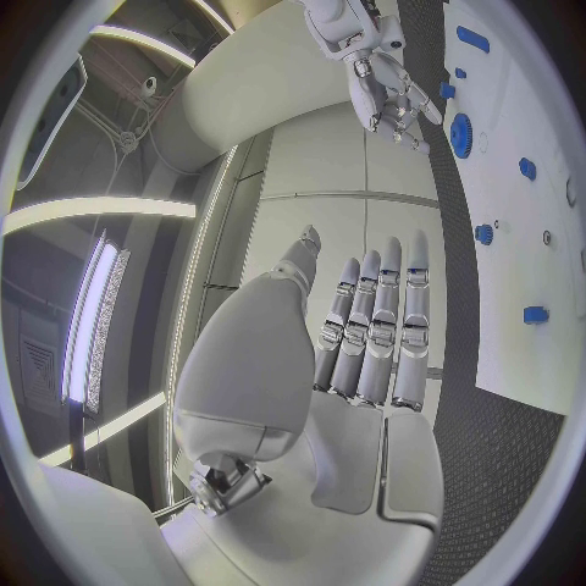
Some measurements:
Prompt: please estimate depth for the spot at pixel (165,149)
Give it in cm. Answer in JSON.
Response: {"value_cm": 102}

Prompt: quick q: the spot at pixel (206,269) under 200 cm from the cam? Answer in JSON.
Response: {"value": true}

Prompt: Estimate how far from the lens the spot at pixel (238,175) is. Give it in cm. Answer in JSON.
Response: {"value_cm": 148}

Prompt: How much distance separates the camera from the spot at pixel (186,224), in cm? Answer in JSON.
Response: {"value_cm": 128}

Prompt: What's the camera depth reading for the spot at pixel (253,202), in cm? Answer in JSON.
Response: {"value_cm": 133}

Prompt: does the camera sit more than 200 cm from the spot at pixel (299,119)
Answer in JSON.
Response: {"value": false}

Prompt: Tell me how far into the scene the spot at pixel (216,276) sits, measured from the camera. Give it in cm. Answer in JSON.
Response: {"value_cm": 140}

